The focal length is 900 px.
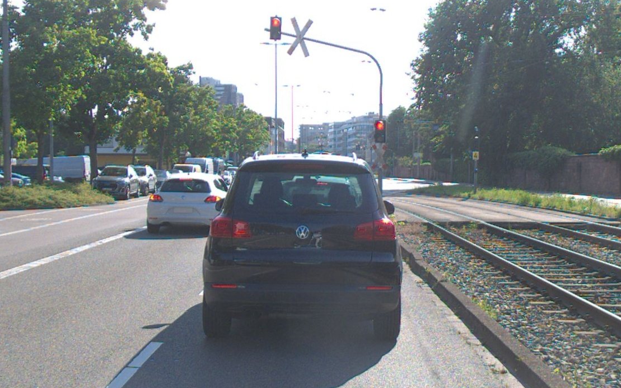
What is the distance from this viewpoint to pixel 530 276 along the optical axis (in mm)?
12794

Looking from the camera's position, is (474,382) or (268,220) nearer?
(474,382)

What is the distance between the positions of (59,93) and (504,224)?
24.1m

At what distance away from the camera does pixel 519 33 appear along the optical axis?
2751 inches

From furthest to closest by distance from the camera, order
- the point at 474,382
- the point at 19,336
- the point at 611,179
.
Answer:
1. the point at 611,179
2. the point at 19,336
3. the point at 474,382

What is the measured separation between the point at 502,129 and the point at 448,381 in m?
62.8

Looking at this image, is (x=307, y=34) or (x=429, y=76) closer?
(x=307, y=34)

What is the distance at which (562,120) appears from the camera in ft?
228

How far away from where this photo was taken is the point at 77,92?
158 ft

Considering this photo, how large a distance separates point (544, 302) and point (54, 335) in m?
5.69

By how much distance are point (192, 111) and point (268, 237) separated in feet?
222

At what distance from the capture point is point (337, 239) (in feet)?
25.0

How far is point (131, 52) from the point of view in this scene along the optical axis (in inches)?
1948

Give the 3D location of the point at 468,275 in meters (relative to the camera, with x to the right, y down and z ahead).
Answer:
(2.40, 1.18, 13.63)

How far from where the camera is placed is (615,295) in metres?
11.6

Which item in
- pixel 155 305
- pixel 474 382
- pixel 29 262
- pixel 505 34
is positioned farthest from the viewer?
pixel 505 34

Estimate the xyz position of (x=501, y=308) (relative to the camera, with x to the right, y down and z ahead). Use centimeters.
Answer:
(215, 123, 1014)

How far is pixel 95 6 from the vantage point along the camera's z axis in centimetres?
5074

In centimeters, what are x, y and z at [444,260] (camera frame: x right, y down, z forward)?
(232, 109, 1564)

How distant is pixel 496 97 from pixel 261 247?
207 ft

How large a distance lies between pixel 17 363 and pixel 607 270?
9.69 m

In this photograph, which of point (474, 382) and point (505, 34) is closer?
point (474, 382)

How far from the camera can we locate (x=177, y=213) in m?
20.8
